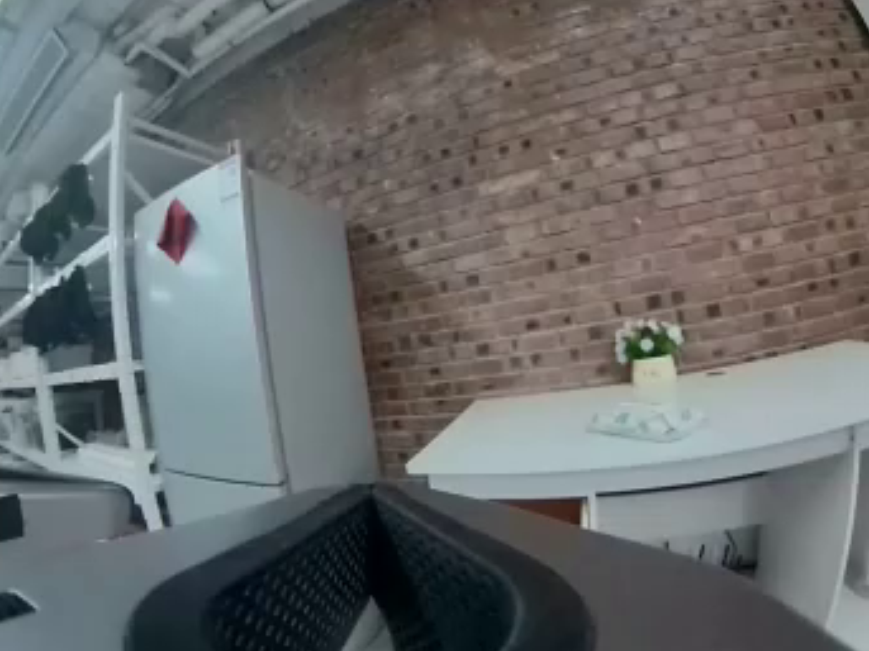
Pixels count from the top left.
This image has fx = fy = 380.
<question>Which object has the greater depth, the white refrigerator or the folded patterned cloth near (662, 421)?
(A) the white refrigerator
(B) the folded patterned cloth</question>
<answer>(A) the white refrigerator</answer>
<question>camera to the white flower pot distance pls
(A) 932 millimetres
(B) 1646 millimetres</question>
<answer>(A) 932 millimetres</answer>
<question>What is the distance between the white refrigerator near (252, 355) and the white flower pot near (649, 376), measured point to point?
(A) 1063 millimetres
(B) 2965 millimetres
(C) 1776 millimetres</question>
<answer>(A) 1063 millimetres</answer>
